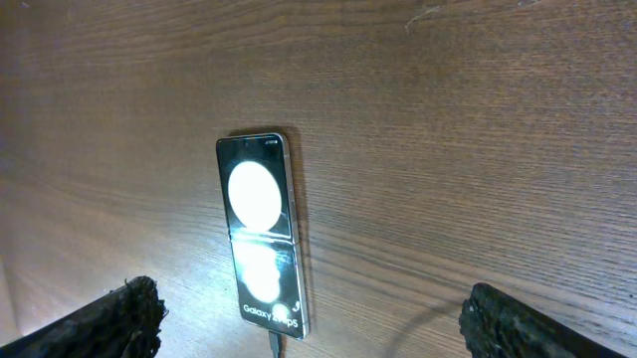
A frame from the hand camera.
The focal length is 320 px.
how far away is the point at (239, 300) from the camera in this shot 28.9 centimeters
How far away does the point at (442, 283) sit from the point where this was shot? 19.3 centimeters
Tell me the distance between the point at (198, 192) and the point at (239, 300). 10.6 centimeters
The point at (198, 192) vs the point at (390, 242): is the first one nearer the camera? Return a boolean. false
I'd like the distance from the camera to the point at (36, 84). 45.9 centimeters
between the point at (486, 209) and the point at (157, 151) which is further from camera the point at (157, 151)
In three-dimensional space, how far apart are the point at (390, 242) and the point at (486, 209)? 6.0 centimeters
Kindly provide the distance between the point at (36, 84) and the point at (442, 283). 58.0 centimeters
